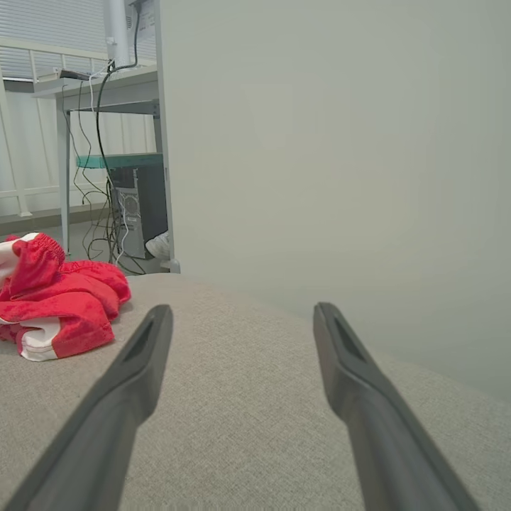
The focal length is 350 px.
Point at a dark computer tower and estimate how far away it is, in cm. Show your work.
Location: (135, 171)
Edge pixels: (134, 155), (144, 258)
Apparent size = √((144 - 134)² + (258 - 155)²) = 103 px
Real size ≈ 43.1 cm
Depth = focal length · real size / apparent size = 350 · 43.1 / 103 = 146.5 cm
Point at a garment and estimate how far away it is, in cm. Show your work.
Location: (47, 300)
Edge pixels: (21, 354), (64, 259)
Apparent size = √((64 - 21)² + (354 - 259)²) = 104 px
Real size ≈ 10.8 cm
Depth = focal length · real size / apparent size = 350 · 10.8 / 104 = 36.3 cm
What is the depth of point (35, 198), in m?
2.130
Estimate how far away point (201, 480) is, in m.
0.214
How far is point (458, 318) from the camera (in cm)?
55.4
